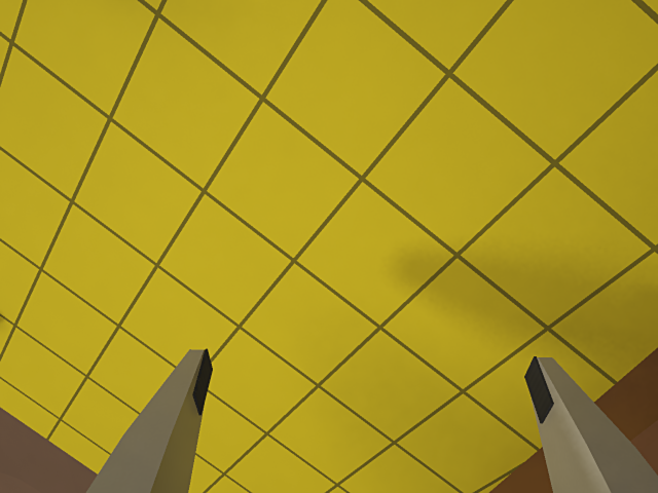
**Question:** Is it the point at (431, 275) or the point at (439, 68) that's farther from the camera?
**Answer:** point at (431, 275)

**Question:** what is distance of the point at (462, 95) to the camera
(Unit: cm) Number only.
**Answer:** 14.2

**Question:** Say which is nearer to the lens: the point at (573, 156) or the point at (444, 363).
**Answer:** point at (573, 156)

